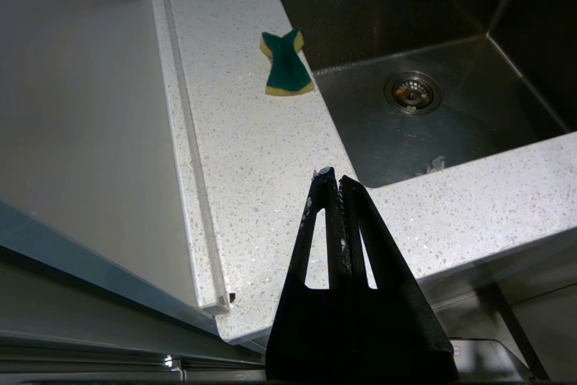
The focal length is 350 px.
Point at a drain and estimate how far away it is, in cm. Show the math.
Location: (413, 90)
Edge pixels: (385, 93), (441, 93)
Size in pixels = 441 - 385 = 56 px
True size ≈ 11.8 cm
Distance from the camera = focal length * true size / size in pixels = 350 * 11.8 / 56 = 73.8 cm
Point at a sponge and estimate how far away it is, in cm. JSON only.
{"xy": [289, 82], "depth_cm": 41.1}
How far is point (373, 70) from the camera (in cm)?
75.6
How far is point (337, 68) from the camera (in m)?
0.750
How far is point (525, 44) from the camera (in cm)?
70.4
